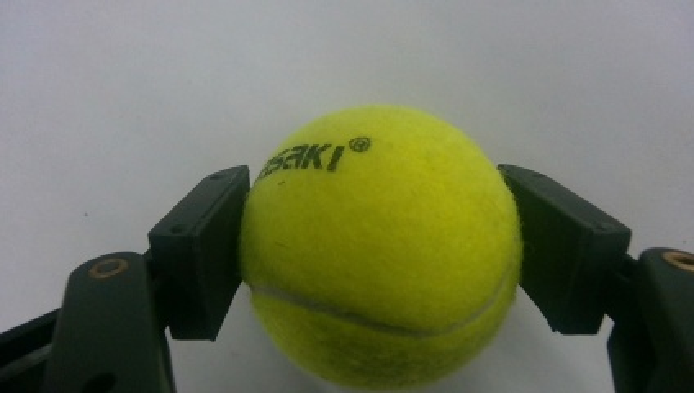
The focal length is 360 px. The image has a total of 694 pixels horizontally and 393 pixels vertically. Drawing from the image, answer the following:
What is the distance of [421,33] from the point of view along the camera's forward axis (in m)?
0.13

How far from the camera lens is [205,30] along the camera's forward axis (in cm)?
13.2

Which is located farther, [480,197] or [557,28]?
[557,28]

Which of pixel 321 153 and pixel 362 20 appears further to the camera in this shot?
pixel 362 20

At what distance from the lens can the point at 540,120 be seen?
0.415 ft

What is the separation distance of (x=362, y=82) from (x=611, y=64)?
9.0 centimetres

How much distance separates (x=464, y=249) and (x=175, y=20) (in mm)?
135

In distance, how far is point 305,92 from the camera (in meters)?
0.13

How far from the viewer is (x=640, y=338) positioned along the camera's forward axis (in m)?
0.06

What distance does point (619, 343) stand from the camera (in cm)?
6.6

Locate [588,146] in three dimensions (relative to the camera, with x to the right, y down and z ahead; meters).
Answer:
(0.086, -0.018, 0.125)

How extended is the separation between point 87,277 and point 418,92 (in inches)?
4.34

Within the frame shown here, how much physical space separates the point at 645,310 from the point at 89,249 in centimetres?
15.7

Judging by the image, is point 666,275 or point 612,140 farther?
point 612,140

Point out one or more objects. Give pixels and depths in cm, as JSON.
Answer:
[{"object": "yellow tennis ball", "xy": [377, 246], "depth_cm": 5.5}]

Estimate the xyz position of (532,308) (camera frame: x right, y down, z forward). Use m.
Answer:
(0.064, 0.038, 0.121)

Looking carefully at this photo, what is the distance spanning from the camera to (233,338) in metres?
0.12

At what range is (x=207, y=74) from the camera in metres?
0.13
